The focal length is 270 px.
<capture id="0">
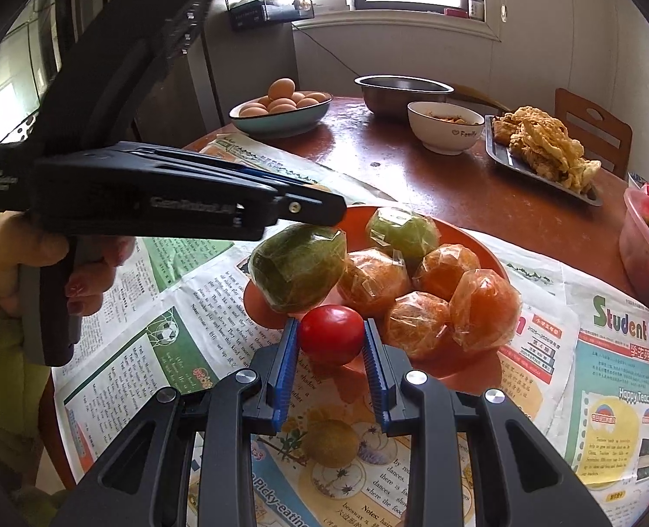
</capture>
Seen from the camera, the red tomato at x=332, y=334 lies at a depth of 10.5 centimeters.
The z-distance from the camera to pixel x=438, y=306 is 13.1 centimeters.
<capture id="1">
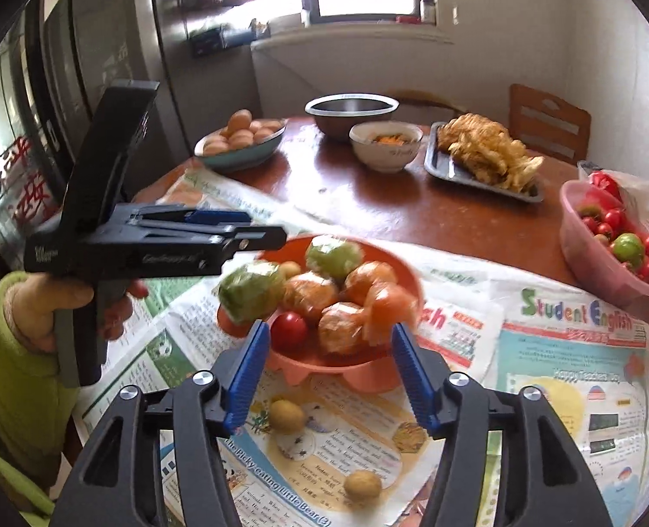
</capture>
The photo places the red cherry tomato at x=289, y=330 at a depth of 19.4 centimeters.
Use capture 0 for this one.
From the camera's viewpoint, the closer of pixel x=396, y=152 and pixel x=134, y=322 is pixel x=134, y=322.
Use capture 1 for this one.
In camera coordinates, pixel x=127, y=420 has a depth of 5.2 centimeters.
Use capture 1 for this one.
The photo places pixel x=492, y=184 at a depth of 34.3 centimeters.
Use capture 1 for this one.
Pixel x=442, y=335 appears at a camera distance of 20.4 centimeters.
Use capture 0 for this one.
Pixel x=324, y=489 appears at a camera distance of 10.2 centimeters.
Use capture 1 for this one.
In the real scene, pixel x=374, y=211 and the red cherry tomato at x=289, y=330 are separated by 20.1 centimeters, point to point.
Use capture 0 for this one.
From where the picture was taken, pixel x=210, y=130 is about 72.4 centimeters away.
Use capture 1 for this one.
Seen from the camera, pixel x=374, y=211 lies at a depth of 33.1 centimeters.
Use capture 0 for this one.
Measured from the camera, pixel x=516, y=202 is 24.8 centimeters away.
